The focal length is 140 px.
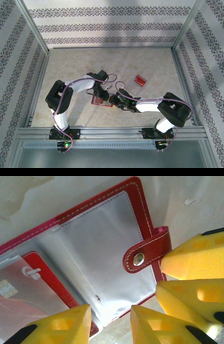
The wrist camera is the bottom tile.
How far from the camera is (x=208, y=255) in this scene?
0.091m

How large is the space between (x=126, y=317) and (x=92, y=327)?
3.8cm

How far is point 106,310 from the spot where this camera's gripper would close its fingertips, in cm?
3.2

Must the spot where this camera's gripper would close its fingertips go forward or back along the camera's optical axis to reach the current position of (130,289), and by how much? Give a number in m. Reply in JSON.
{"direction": "forward", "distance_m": 0.031}

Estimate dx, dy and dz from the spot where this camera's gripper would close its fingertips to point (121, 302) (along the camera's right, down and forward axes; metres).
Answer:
(0.010, 0.003, 0.032)

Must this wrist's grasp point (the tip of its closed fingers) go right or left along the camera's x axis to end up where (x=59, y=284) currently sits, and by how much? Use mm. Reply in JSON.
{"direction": "left", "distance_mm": 38}

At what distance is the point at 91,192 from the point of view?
86 millimetres

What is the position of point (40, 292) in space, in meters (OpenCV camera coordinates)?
(-0.050, 0.022, 0.100)

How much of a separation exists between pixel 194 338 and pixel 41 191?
10.4cm

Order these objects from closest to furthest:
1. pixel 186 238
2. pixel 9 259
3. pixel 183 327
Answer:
pixel 183 327 < pixel 9 259 < pixel 186 238

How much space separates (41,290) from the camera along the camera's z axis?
9.9cm

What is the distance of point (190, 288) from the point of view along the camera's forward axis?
73 mm

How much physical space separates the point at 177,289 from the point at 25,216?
97 mm

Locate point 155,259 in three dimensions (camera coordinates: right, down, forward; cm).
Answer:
(3.5, -0.1, 10.5)

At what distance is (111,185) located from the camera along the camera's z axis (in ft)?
0.292

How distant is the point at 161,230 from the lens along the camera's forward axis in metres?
0.104

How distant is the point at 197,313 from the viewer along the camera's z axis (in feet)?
0.200

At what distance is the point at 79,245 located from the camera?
0.317ft

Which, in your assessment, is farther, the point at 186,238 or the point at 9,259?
the point at 186,238

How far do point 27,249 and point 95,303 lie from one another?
6.6cm

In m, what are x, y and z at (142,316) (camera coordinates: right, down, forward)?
(0.018, 0.029, 0.073)

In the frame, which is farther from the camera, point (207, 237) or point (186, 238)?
point (186, 238)

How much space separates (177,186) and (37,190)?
0.326 feet

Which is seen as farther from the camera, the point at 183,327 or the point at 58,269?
the point at 58,269

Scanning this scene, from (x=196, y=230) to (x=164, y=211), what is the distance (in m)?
0.044

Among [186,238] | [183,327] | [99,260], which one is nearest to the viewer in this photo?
[183,327]

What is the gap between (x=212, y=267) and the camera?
0.309 ft
